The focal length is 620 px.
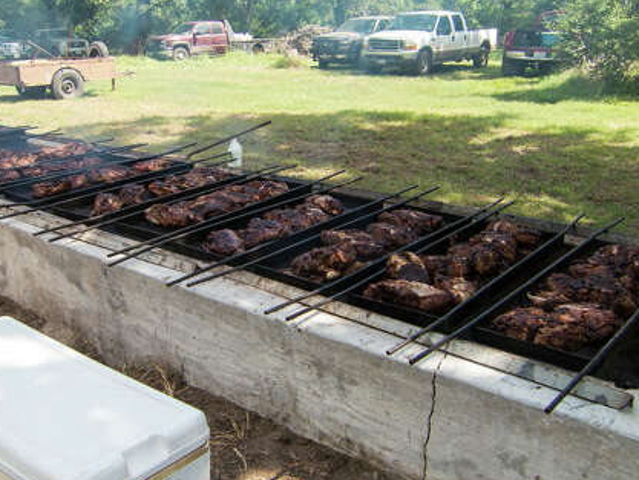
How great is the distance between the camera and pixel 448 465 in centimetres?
263

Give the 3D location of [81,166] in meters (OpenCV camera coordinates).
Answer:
(-2.14, -0.66, 5.38)

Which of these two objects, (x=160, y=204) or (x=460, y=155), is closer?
(x=160, y=204)

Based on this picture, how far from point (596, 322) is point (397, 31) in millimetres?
19717

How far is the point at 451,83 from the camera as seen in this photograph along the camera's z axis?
1803 centimetres

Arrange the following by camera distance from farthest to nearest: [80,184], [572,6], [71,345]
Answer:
[572,6] → [80,184] → [71,345]

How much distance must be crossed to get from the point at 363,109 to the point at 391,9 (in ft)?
92.5

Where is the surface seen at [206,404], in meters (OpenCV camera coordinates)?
(-0.62, 0.89, 3.33)

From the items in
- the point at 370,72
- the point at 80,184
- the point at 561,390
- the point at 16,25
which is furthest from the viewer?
the point at 16,25

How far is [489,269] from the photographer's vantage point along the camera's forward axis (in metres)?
3.57

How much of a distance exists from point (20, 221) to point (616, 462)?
12.7 ft

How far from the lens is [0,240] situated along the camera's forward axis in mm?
4355

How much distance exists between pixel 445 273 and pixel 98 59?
50.7 ft

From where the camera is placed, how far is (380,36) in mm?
20811

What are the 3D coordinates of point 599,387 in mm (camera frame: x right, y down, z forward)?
(1042, 549, 2418)

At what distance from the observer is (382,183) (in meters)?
7.58

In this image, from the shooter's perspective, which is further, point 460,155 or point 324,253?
point 460,155

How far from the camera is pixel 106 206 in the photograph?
170 inches

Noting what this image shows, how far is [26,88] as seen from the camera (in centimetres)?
1652

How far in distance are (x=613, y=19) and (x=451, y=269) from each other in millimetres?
13137

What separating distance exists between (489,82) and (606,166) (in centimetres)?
1020

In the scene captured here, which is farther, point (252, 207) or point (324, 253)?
point (252, 207)

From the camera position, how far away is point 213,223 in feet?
13.0
